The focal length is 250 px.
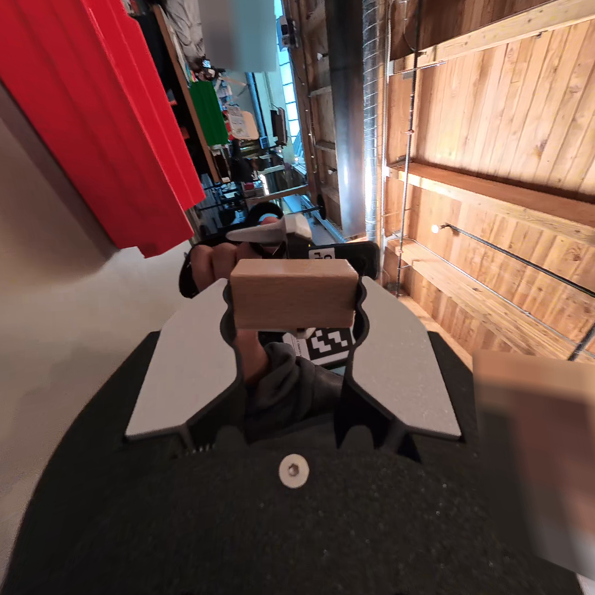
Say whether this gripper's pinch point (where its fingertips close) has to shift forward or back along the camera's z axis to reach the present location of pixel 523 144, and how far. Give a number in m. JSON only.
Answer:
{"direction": "forward", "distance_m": 2.204}

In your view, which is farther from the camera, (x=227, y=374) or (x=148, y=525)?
(x=227, y=374)

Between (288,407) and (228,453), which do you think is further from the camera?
(288,407)

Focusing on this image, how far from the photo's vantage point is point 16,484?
15.4cm

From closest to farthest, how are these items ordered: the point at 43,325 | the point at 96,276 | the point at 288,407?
the point at 43,325
the point at 96,276
the point at 288,407

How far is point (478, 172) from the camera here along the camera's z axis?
288.7 centimetres

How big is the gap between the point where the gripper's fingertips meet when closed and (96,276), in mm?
260

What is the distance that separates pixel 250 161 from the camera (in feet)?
10.859

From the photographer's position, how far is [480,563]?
38 mm

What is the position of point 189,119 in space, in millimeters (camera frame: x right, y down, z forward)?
(-606, -1001, 1404)

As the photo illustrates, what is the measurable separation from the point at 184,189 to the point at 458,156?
374.8 cm

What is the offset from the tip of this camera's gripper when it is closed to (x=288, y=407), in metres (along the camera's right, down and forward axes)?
(-0.013, 0.196, 0.280)

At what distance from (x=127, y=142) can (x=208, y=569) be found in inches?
13.55

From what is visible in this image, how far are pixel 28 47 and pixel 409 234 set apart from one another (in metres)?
4.968

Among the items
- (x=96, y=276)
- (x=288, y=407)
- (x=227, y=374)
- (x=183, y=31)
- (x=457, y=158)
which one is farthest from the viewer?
(x=457, y=158)

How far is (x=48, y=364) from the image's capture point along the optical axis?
196mm

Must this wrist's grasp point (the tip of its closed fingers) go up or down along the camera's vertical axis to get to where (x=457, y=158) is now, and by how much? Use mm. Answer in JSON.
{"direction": "up", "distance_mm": 1724}

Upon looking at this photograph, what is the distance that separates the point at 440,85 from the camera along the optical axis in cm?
303.6

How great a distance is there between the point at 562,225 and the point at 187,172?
104.67 inches

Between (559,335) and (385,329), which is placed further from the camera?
(559,335)

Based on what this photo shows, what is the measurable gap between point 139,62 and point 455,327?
467.7cm

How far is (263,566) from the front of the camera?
0.038 meters

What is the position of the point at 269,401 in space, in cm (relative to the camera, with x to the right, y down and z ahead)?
(-4.6, 16.9, 40.7)

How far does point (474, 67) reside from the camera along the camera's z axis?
2.582 meters

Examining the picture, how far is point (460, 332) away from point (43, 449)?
4691mm

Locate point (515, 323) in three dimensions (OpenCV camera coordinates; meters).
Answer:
(2.373, 0.285, 2.721)

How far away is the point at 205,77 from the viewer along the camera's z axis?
1.796 meters
